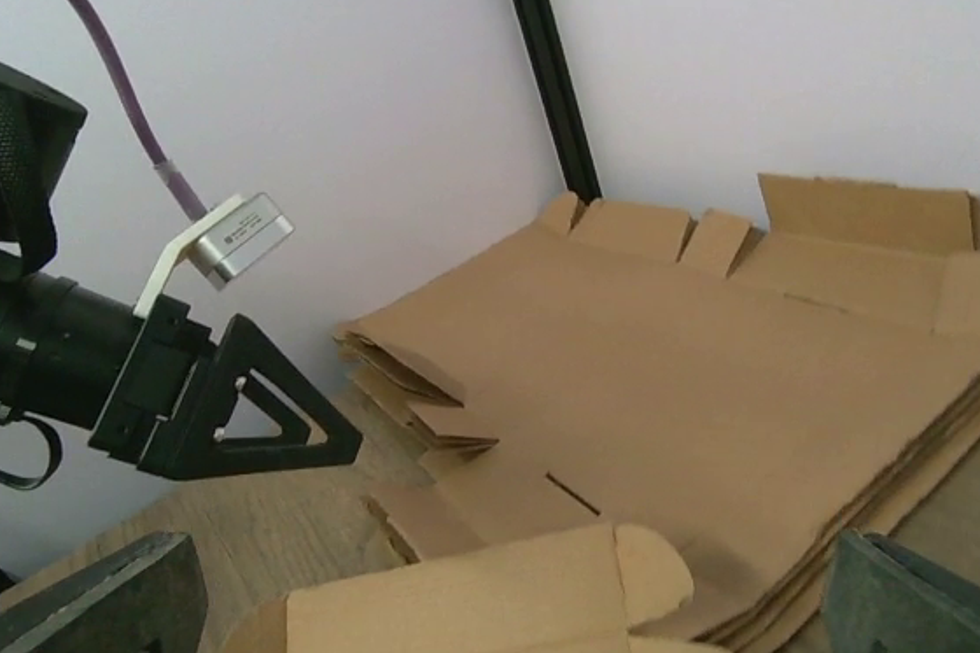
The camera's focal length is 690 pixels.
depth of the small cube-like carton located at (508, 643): 31.9 cm
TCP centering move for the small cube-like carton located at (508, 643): left by 0.1 cm, down by 19.7 cm
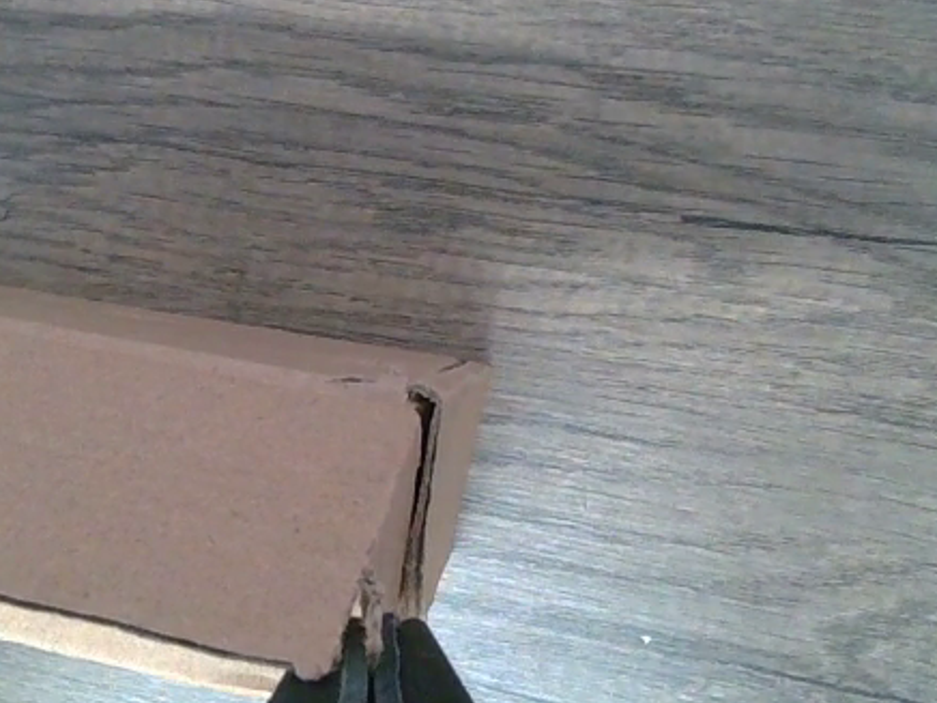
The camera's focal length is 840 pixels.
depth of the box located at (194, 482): 9.8 cm
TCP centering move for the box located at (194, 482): left by 2.0 cm, up by 1.8 cm
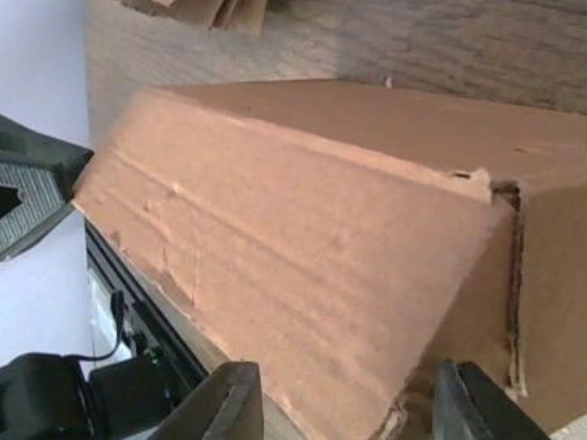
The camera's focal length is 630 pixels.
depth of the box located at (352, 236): 11.7 cm
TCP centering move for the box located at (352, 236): right by 0.1 cm, up by 1.1 cm
